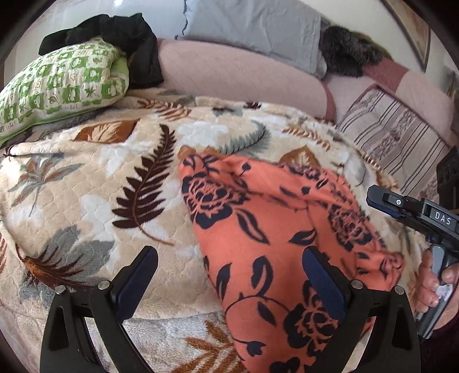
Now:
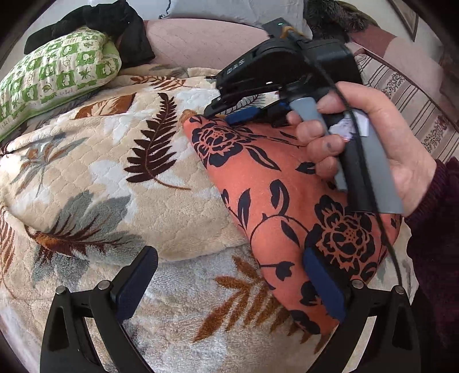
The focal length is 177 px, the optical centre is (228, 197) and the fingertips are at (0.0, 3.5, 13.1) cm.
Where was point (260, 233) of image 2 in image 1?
[235, 311]
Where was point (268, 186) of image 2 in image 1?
[251, 264]
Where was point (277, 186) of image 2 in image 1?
[261, 264]
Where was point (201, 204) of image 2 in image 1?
[182, 263]
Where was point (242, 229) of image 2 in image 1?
[219, 299]
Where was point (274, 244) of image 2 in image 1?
[248, 323]
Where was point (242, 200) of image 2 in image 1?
[222, 273]
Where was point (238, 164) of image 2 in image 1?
[224, 231]
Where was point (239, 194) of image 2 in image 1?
[220, 266]
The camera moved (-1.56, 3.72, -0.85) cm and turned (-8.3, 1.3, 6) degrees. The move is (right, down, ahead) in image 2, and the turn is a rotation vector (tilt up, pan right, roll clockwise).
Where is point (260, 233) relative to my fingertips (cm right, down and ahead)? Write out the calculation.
In image 1: (235, 311)
Lens distortion: too large to triangulate
Depth ≈ 12.2 cm
Right of the camera ≈ 2.3 cm
Down from the camera ≈ 2.6 cm
Offset = (right, down, depth) - fingertips = (2.3, 2.6, 12.2) - (0.0, 3.5, 13.1) = (2.3, -0.9, -0.9) cm
Between the fingers? maybe
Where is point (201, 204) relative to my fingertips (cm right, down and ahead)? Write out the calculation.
In image 1: (182, 263)
Lens distortion: too large to triangulate
Depth ≈ 17.1 cm
Right of the camera = (x - centre x) * depth / focal length = (201 - 228) * 17.1 / 177 = -2.6 cm
Down from the camera = (y - centre y) * depth / focal length = (204 - 197) * 17.1 / 177 = 0.7 cm
Offset = (right, down, depth) - fingertips = (-2.6, 0.7, 17.1) - (0.0, 3.5, 13.1) = (-2.6, -2.8, 4.0) cm
Between the fingers? no
